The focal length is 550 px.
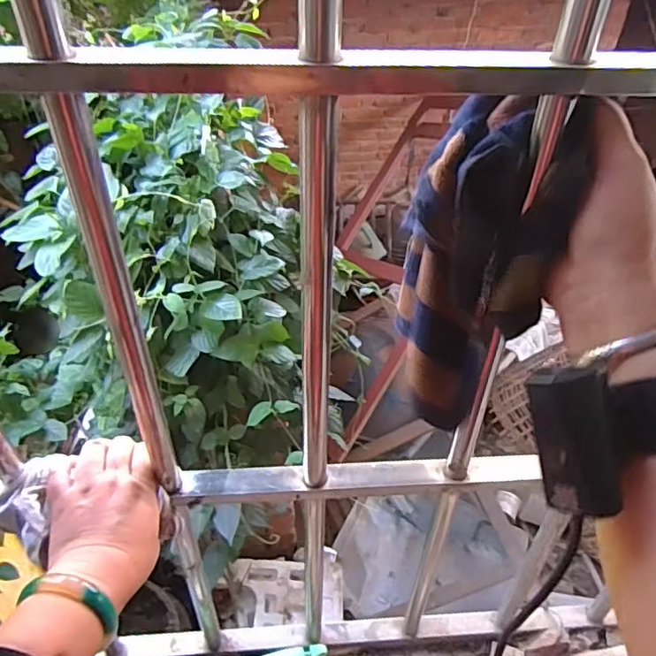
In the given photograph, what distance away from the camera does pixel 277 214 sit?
122.6 centimetres

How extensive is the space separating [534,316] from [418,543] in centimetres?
214.2

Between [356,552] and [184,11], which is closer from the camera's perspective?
[184,11]

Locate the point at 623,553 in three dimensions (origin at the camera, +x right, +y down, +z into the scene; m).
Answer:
(0.145, 0.111, 0.271)

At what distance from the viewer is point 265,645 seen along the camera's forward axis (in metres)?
0.660

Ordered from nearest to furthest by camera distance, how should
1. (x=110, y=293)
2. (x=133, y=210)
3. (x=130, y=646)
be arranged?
(x=110, y=293) < (x=130, y=646) < (x=133, y=210)

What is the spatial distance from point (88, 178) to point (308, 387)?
0.189 m

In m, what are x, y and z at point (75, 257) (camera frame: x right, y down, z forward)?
(-0.552, -0.154, 1.210)

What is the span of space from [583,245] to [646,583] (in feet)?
0.543

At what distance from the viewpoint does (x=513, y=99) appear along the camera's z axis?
0.296 m

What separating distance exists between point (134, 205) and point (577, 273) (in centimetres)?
96.4

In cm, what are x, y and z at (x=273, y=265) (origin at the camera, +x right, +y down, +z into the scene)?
(-10.9, -12.5, 110.8)

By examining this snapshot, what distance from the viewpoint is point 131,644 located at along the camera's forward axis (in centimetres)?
65.5

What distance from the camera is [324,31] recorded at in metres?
0.243

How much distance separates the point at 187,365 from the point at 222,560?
2.205 ft

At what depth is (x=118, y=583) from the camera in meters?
0.374

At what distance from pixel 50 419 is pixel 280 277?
696 mm

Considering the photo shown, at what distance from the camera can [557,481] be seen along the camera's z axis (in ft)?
0.865

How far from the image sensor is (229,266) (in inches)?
44.53

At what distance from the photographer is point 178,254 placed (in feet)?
3.417

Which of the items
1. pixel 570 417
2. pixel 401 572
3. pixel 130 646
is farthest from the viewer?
pixel 401 572

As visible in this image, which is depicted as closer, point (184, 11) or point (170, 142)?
point (170, 142)

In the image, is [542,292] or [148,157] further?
[148,157]
